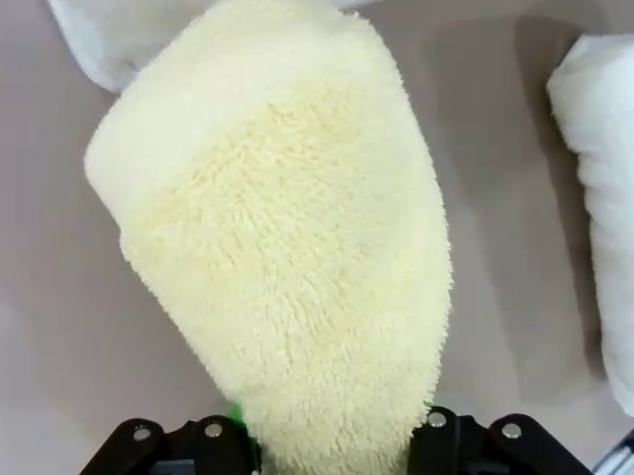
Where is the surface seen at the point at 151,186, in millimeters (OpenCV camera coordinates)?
(-33, -10, 91)

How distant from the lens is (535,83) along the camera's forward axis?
8.39 inches

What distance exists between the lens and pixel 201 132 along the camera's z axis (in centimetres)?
8.7

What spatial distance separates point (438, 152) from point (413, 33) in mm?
55

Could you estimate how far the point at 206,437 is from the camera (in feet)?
0.333

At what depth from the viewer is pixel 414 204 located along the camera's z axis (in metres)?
0.099

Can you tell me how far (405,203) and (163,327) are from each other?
12.9 cm

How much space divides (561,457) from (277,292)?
7.1 centimetres

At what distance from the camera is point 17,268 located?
167mm

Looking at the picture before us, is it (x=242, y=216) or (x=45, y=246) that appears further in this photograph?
(x=45, y=246)

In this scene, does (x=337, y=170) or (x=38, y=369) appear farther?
(x=38, y=369)

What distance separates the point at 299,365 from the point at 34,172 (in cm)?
13.7

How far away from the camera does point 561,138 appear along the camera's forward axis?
0.222 m

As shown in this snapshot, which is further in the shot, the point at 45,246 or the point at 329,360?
the point at 45,246

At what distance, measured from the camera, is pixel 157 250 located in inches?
3.72

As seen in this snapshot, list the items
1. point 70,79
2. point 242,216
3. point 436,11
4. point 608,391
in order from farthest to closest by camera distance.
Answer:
point 608,391
point 436,11
point 70,79
point 242,216

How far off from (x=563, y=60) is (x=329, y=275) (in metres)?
0.196

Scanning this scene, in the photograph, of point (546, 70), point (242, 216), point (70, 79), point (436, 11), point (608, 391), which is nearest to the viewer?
point (242, 216)

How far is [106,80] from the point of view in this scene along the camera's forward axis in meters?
0.163

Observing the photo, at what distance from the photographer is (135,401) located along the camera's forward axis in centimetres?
18.8

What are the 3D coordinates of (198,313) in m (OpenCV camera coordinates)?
(-0.025, 0.016, 0.098)

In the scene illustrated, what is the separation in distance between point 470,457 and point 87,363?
6.16 inches

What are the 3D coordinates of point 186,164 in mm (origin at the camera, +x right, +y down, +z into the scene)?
(-25, -14, 89)
